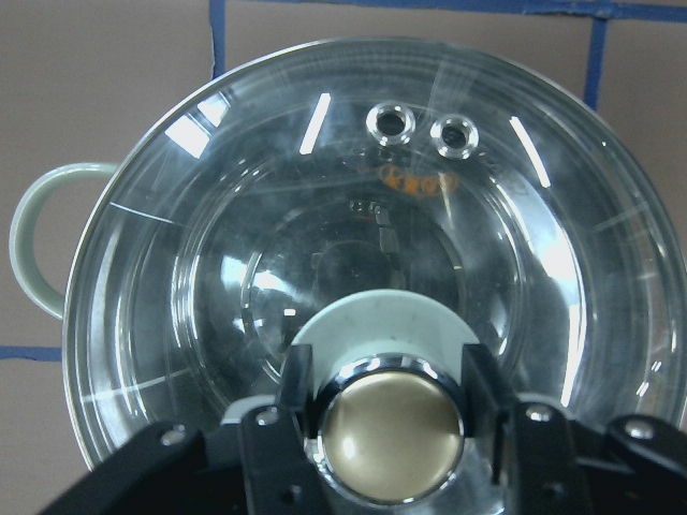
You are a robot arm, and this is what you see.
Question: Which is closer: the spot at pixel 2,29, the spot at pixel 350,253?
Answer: The spot at pixel 350,253 is closest.

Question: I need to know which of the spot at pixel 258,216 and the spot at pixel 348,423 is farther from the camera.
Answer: The spot at pixel 258,216 is the farther one.

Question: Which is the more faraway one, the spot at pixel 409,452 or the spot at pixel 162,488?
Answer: That's the spot at pixel 409,452.

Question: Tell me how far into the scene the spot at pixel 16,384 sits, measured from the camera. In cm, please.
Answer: Approximately 33.6 cm.

